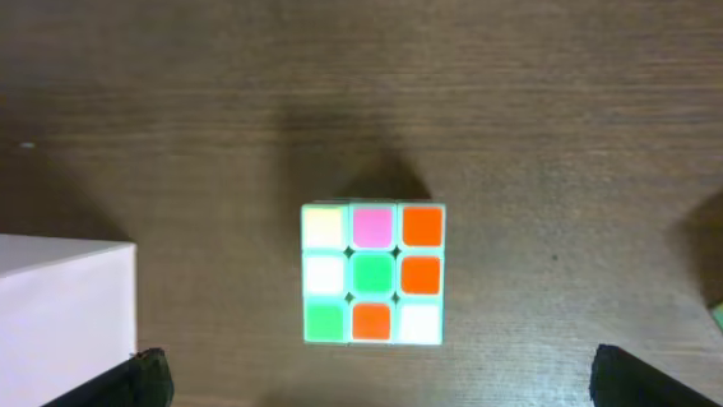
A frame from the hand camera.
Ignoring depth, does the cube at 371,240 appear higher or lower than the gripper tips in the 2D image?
higher
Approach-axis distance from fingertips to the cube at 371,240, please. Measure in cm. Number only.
7.3
